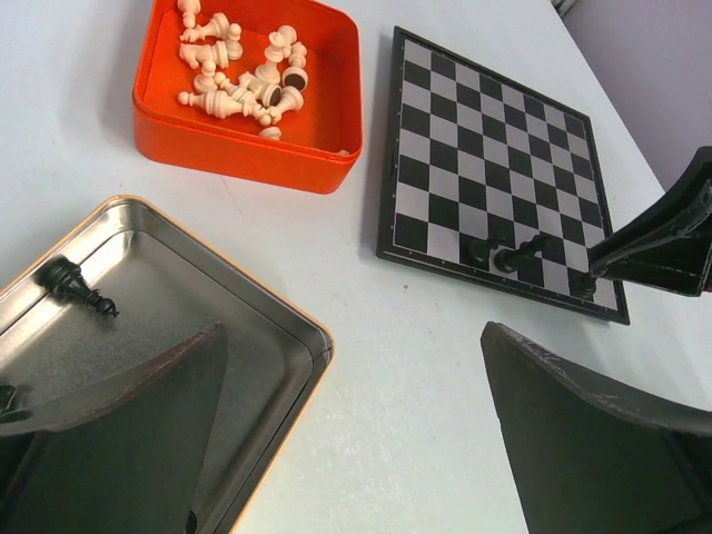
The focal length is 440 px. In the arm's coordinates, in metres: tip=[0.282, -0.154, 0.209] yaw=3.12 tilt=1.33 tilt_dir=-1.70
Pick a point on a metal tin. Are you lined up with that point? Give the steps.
Metal tin: pixel (174, 288)
Spot straight below the gripper: (254, 398)
Gap right in the picture ≈ -0.067 m
Gap up in the picture ≈ 0.076 m
Picture right, in the arm's axes = (cos(yaw), sin(yaw)) = (cos(3.12), sin(3.12)) = (-1.000, 0.022)
Picture up, in the arm's axes = (-sin(yaw), cos(yaw)) = (-0.022, -1.000)
Move = gap right × picture right + gap up × picture up = -0.067 × (-1.000, 0.022) + 0.076 × (-0.022, -1.000) = (0.065, -0.077) m
Goal = tip + move = (0.282, -0.154) + (0.065, -0.077) = (0.347, -0.231) m
Distance to move = √(0.065² + (-0.077)²) = 0.101 m
Lined up (within 0.02 m)? 0.101 ≥ 0.02, so no
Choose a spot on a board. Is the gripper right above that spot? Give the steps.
Board: pixel (491, 158)
Spot straight below the gripper: (254, 398)
Gap right in the picture ≈ 0.241 m
Gap up in the picture ≈ 0.275 m
Picture right, in the arm's axes = (cos(yaw), sin(yaw)) = (cos(3.12), sin(3.12)) = (-1.000, 0.022)
Picture up, in the arm's axes = (-sin(yaw), cos(yaw)) = (-0.022, -1.000)
Move = gap right × picture right + gap up × picture up = 0.241 × (-1.000, 0.022) + 0.275 × (-0.022, -1.000) = (-0.247, -0.270) m
Goal = tip + move = (0.282, -0.154) + (-0.247, -0.270) = (0.035, -0.424) m
Distance to move = √((-0.247)² + (-0.270)²) = 0.366 m
Lined up (within 0.02 m)? 0.366 ≥ 0.02, so no
